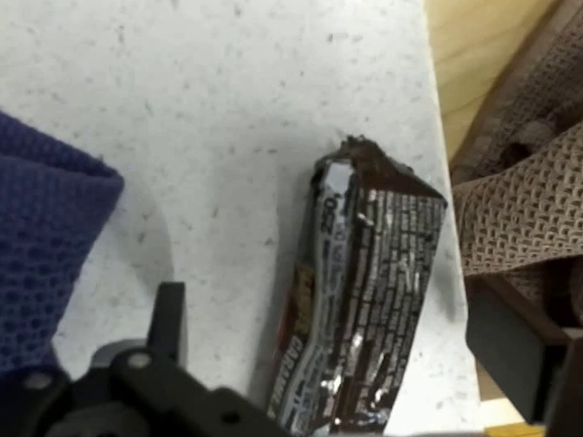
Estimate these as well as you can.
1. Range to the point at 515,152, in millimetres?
Roughly 300 mm from the viewpoint.
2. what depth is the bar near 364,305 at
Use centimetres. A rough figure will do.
About 15 cm.
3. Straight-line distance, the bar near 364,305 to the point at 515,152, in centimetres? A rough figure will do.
They're about 18 cm apart.
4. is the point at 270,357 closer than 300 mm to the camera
yes
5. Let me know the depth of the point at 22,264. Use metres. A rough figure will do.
Somewhere near 0.13 m.
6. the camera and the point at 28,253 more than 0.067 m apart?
yes
